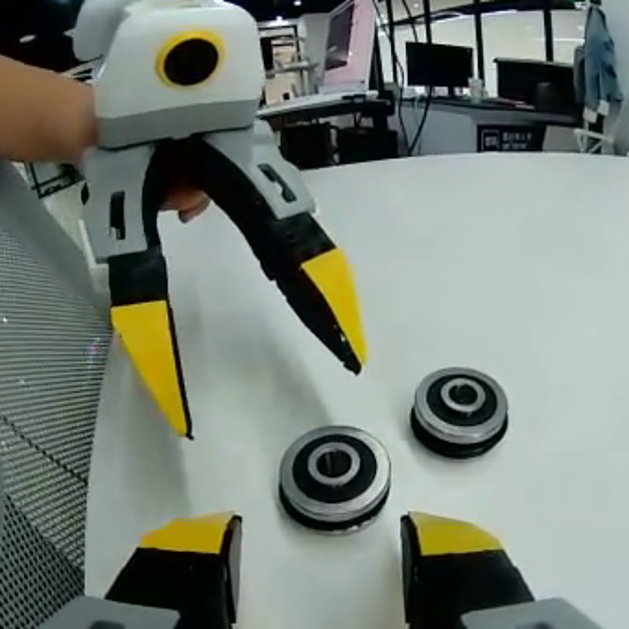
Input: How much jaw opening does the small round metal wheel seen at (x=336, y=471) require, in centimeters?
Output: 4.1 centimeters
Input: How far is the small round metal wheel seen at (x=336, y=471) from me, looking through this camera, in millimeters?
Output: 137 millimeters.
